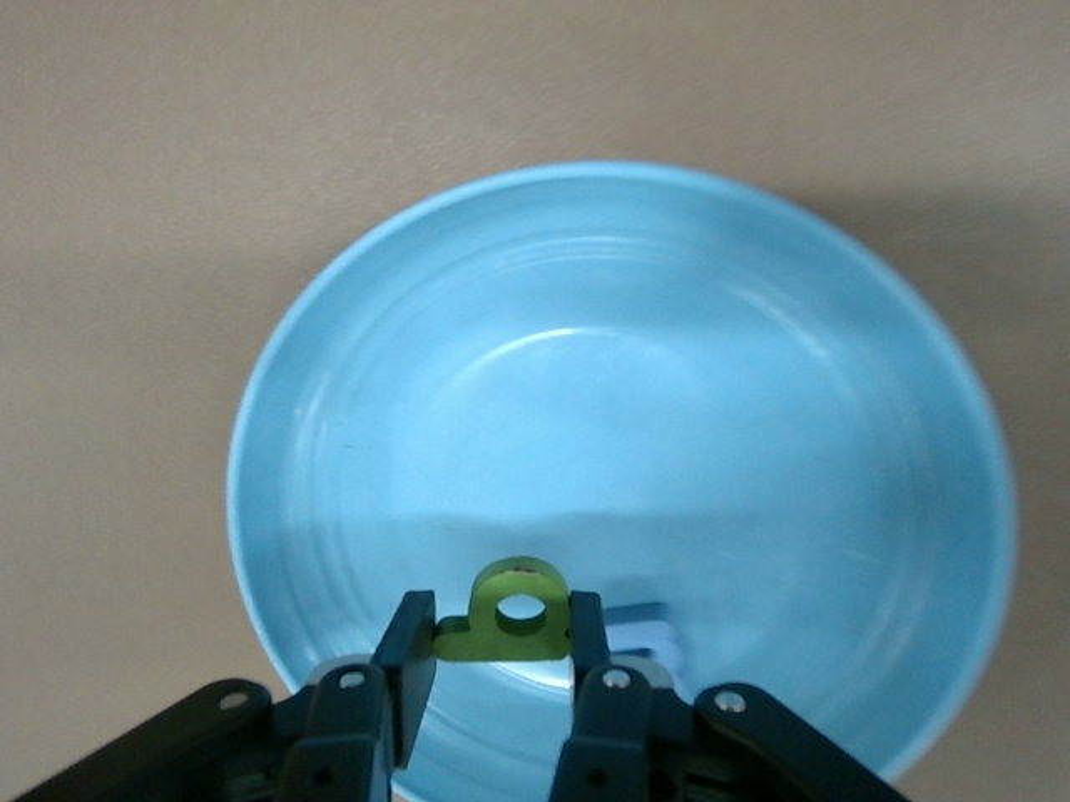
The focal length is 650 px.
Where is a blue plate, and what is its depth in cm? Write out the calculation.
Pixel: (803, 335)
Edge pixels: (245, 392), (1014, 510)
Size in pixels = √((1014 − 245)² + (510 − 392)²) = 778 px
Real size ≈ 18.7 cm
Depth = focal length × real size / size in pixels = 650 × 18.7 / 778 = 15.6 cm
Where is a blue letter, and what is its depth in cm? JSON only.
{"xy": [644, 632], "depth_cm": 18.9}
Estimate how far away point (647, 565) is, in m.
0.19
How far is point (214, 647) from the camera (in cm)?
22.5
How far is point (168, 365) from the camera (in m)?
0.20
